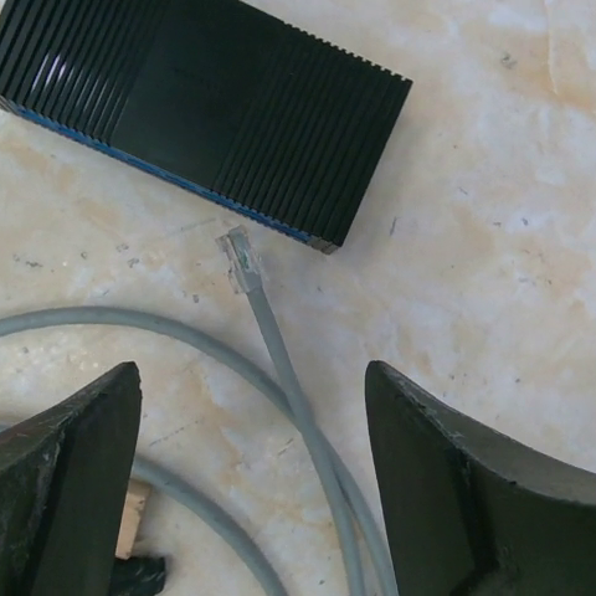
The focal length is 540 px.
gripper nearer the bright blue strip vs the black ribbed box at pixel [188, 86] = the black ribbed box
